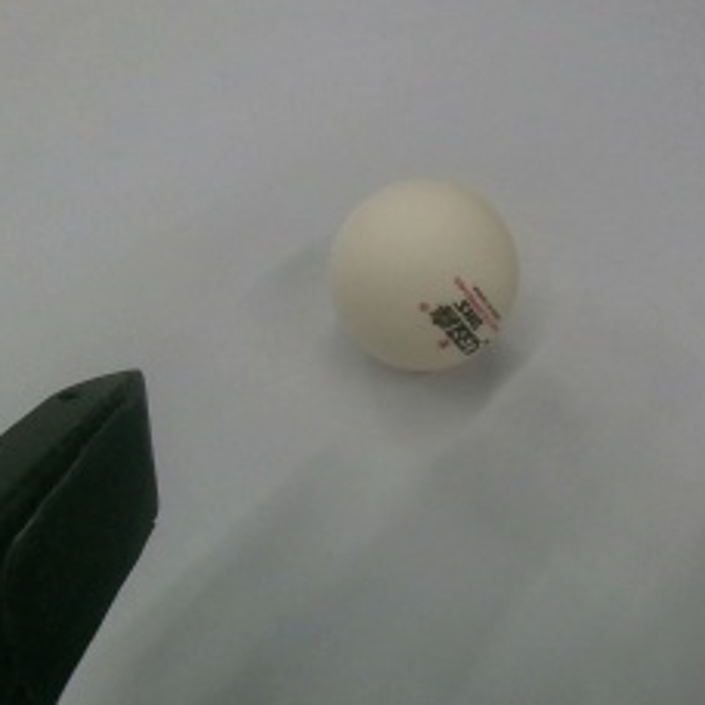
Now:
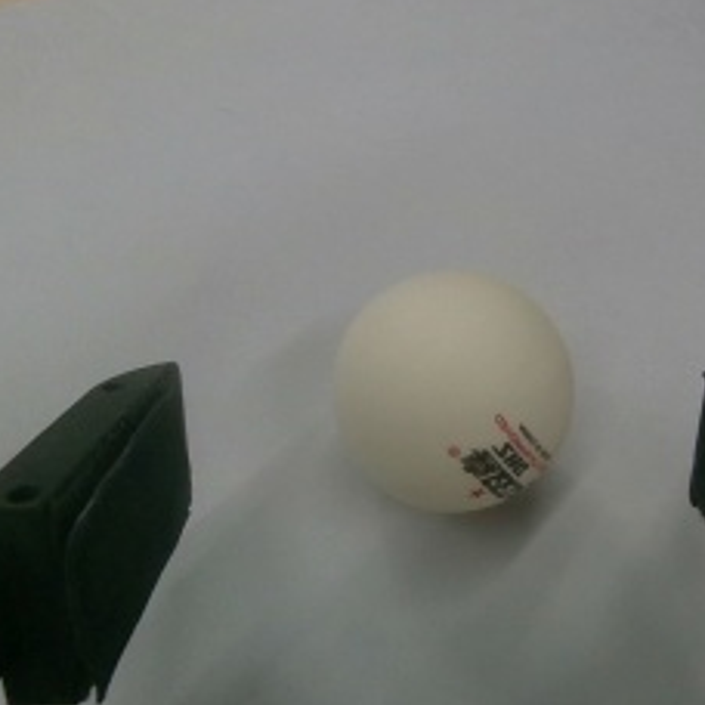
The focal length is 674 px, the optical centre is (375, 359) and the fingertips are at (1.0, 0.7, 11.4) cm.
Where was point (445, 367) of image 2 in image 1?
[415, 245]
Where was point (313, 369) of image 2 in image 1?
[309, 276]
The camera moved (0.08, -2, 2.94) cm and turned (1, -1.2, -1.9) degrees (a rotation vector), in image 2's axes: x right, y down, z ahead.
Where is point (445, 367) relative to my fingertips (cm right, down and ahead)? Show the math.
In image 1: (415, 245)
Lens distortion: small
Without the rotation = (415, 245) rotated by (-1, 1.2, 1.9) degrees = (433, 259)
Parallax in y = 259 - 367 = -108 px
Pixels from centre = 259 - 359 = -100 px
Depth = (focal length * move down - pixels from centre * move ahead) / parallax = (674 * (-2) - (-100) * 2.94) / (-108) = (-1348 - (-294)) / (-108) = -1054 / (-108) = 9.8 cm
Right of the camera = (x - centre x) * depth / focal length = (445 - 375) * 9.8 / 674 = 1.0 cm
Down from the camera = (y - centre y) * depth / focal length = (367 - 359) * 9.8 / 674 = 0.1 cm
From the fingertips = (right, down, depth) - fingertips = (1.0, 0.1, 9.8) - (1.0, 0.7, 11.4) = (0.0, -0.6, -1.6) cm
Between the fingers? maybe
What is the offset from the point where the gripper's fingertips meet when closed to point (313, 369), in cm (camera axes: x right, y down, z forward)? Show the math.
In image 1: (309, 276)
Lens distortion: small
Without the rotation = (309, 276) rotated by (-1, 1.2, 1.9) degrees = (326, 286)
Parallax in y = 286 - 369 = -83 px
Pixels from centre = 286 - 359 = -73 px
Depth = (focal length * move down - pixels from centre * move ahead) / parallax = (674 * (-2) - (-73) * 2.94) / (-83) = (-1348 - (-214.62)) / (-83) = -1133.38 / (-83) = 13.7 cm
Right of the camera = (x - centre x) * depth / focal length = (313 - 375) * 13.7 / 674 = -1.3 cm
Down from the camera = (y - centre y) * depth / focal length = (369 - 359) * 13.7 / 674 = 0.2 cm
From the fingertips = (right, down, depth) - fingertips = (-1.3, 0.2, 13.7) - (1.0, 0.7, 11.4) = (-2.3, -0.5, 2.3) cm
Between the fingers? no
